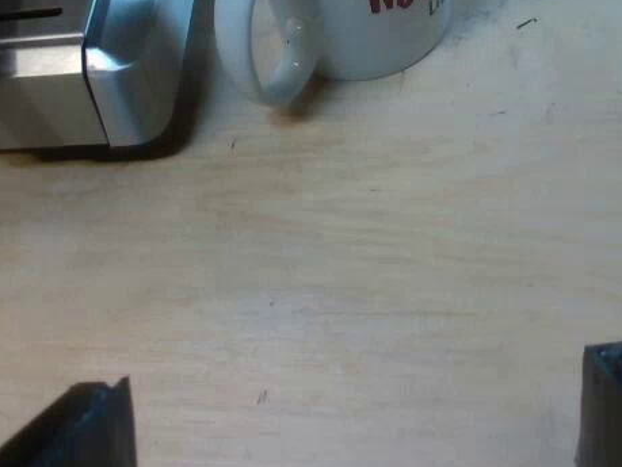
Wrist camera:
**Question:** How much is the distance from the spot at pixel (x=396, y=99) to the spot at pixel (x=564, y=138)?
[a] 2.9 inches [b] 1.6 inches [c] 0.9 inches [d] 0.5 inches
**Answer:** [a] 2.9 inches

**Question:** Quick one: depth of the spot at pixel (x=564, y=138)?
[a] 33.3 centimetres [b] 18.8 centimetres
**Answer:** [a] 33.3 centimetres

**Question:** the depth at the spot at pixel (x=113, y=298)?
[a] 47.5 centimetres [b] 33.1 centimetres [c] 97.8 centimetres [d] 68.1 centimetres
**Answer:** [b] 33.1 centimetres

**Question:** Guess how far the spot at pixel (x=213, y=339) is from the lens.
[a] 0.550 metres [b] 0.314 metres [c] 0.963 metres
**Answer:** [b] 0.314 metres

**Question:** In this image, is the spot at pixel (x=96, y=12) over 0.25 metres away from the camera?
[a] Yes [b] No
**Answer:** [a] Yes

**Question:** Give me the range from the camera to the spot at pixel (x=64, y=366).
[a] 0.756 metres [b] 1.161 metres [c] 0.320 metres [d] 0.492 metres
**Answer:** [c] 0.320 metres

